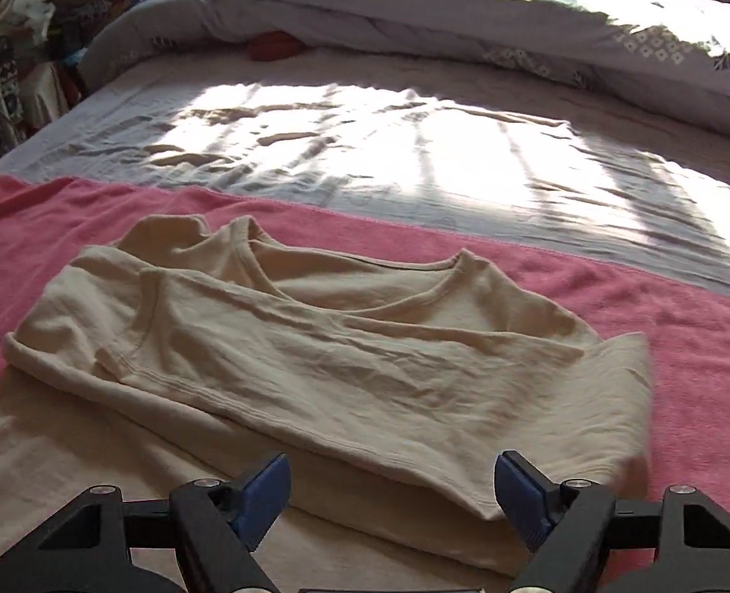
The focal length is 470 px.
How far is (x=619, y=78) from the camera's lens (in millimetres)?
723

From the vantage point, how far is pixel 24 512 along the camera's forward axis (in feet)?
0.622

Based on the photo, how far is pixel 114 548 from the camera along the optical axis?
63 mm

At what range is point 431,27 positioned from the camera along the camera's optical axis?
2.493 feet

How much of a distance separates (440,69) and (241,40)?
0.389 metres

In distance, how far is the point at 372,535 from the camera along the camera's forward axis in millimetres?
201

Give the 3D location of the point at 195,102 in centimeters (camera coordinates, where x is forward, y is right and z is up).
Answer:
(63.4, -25.1, 28.9)

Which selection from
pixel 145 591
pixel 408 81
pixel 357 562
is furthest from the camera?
pixel 408 81

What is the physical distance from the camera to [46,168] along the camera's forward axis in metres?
0.510

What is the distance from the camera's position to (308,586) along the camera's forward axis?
0.181 metres

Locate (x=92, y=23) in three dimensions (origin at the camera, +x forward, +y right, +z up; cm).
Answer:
(144.0, -108.9, 111.4)

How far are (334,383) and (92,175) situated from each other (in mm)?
421

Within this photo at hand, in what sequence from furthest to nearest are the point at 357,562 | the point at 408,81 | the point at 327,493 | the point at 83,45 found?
the point at 83,45, the point at 408,81, the point at 327,493, the point at 357,562

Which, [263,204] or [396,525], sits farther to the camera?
[263,204]

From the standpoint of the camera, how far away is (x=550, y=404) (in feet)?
0.837

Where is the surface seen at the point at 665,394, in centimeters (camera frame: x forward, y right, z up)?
(27.8, 20.7, -6.3)

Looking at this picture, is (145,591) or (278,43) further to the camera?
(278,43)

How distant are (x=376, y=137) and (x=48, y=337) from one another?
40.6cm

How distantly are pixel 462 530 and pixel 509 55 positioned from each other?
82.0 cm

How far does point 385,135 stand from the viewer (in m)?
0.544

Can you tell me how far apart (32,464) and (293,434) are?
0.160 metres

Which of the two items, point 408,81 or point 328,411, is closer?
point 328,411

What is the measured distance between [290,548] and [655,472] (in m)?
0.213
